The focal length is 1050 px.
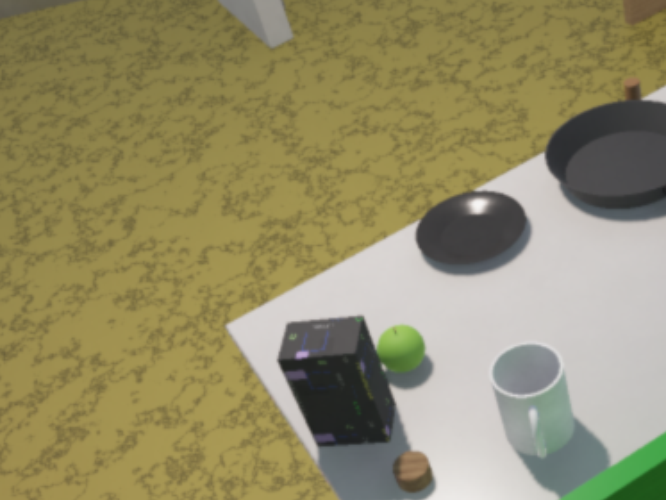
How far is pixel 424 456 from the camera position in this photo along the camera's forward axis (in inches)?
48.90

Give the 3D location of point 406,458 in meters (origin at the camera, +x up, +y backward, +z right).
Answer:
(-0.251, -1.248, 0.088)

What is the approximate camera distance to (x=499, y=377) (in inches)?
48.42

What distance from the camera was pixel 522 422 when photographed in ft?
3.909

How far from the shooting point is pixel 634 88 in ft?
5.383

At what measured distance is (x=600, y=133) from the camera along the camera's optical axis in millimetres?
1655

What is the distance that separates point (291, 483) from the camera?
2216 millimetres

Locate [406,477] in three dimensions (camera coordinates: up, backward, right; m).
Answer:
(-0.270, -1.226, 0.087)

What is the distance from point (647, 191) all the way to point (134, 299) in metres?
1.712

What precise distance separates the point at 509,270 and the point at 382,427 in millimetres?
334

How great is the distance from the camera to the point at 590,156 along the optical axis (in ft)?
5.338

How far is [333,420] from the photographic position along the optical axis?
129.5 centimetres

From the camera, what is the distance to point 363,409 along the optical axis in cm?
127.2

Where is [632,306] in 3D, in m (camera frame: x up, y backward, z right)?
(-0.074, -1.364, 0.399)
